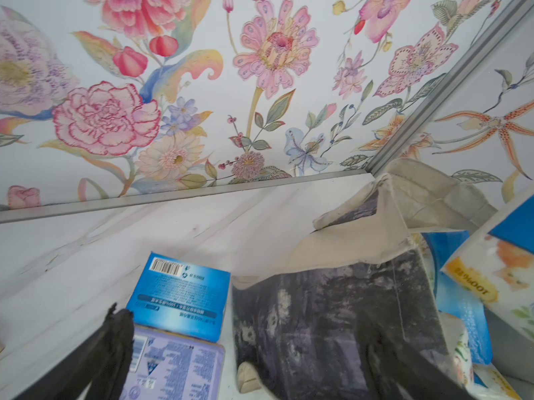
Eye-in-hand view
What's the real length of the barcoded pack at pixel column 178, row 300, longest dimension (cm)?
12.9
